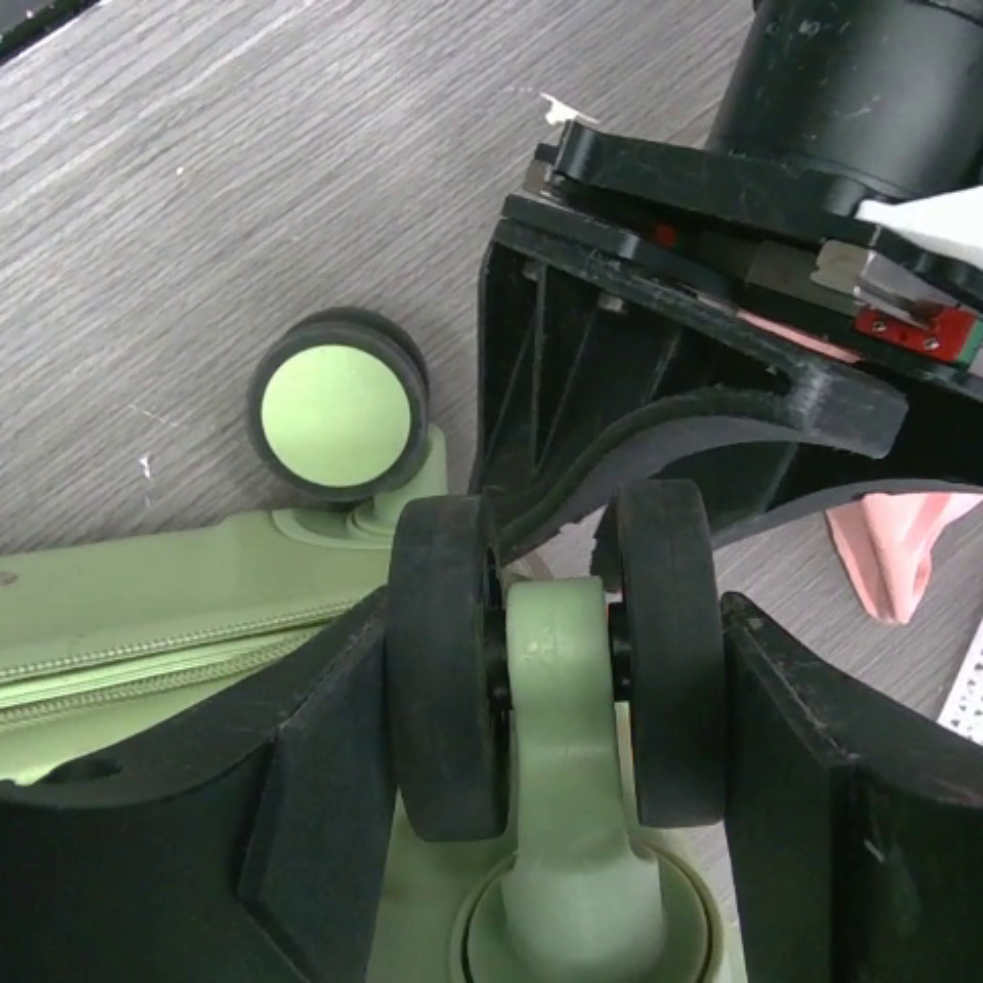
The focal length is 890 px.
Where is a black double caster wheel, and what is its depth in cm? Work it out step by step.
Pixel: (343, 377)
Endpoints: (248, 405), (429, 405)
Size in the image = 429 - 248 = 181 px
Actual size ~ 5.4 cm
Depth = focal length * actual size / size in the image = 890 * 5.4 / 181 = 26.6 cm
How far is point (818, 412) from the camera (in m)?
0.122
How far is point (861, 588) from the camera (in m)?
0.440
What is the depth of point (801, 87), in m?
0.148
